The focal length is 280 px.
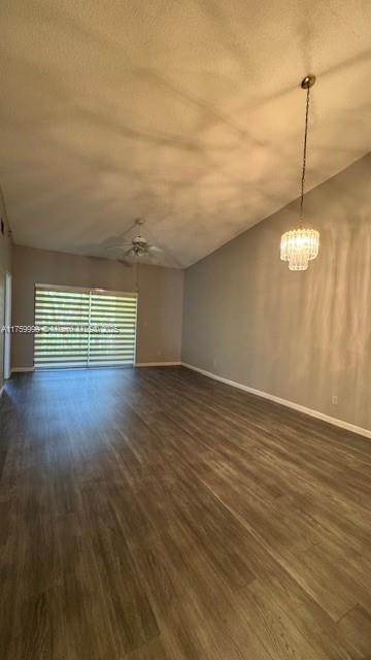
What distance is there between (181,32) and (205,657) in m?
3.74

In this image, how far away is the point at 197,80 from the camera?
2.55 meters

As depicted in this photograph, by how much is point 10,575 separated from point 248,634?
3.98 feet

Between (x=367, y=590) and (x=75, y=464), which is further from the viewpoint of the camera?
(x=75, y=464)

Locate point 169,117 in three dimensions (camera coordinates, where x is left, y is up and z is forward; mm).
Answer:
(169, 2254, 2943)

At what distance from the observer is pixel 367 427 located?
354 centimetres

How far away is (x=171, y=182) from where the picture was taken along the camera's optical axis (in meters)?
4.12

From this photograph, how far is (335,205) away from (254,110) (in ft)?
6.18

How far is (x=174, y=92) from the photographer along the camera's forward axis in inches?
104

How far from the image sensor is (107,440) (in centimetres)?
304

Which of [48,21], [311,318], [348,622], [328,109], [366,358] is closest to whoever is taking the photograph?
[348,622]

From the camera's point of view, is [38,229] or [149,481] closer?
[149,481]

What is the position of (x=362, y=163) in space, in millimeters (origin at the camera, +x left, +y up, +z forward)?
(-2362, 2224, 3713)

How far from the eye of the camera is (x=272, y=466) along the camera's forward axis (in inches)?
106

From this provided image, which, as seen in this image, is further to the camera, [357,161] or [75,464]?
[357,161]

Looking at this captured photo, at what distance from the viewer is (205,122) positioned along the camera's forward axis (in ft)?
10.00

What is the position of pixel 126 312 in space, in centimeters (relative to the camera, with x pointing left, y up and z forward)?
(158, 45, 739)

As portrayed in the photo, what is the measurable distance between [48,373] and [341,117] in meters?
6.57

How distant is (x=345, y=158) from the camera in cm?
375

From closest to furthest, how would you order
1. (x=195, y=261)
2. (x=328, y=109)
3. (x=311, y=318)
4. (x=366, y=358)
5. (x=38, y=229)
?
1. (x=328, y=109)
2. (x=366, y=358)
3. (x=311, y=318)
4. (x=38, y=229)
5. (x=195, y=261)

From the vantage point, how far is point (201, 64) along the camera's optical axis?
7.86 feet

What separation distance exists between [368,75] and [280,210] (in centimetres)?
232

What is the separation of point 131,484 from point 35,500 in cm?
71
